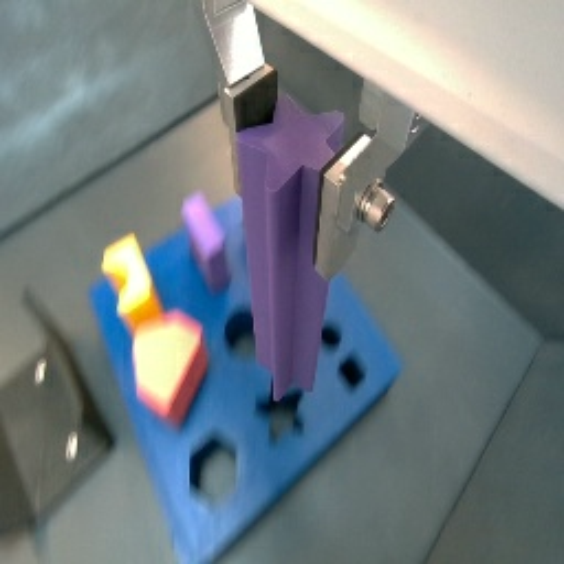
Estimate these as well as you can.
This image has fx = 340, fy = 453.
Comparing how far the point at [18, 307] and the point at [384, 459] are from the camera, the farther is the point at [18, 307].
Along the optical axis, the point at [139, 137] is offset behind the point at [298, 335] by 12.2 inches.
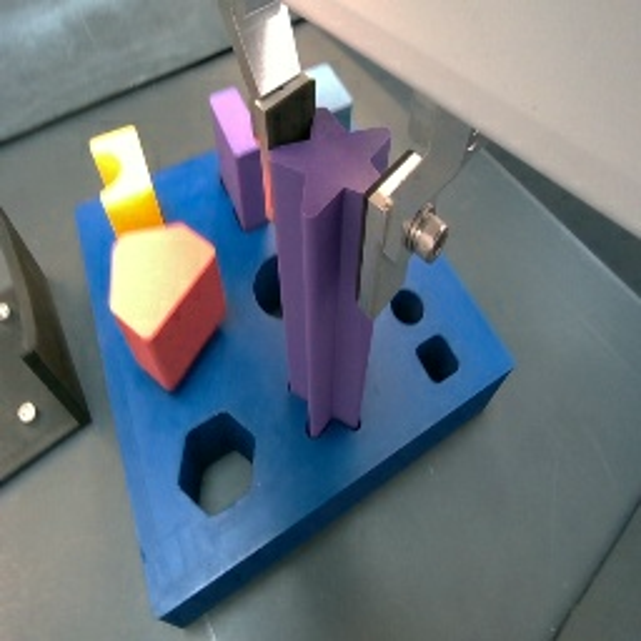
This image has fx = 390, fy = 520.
Comparing how far the point at [316, 186] and the point at [269, 557] are from the camera, the farther is the point at [269, 557].
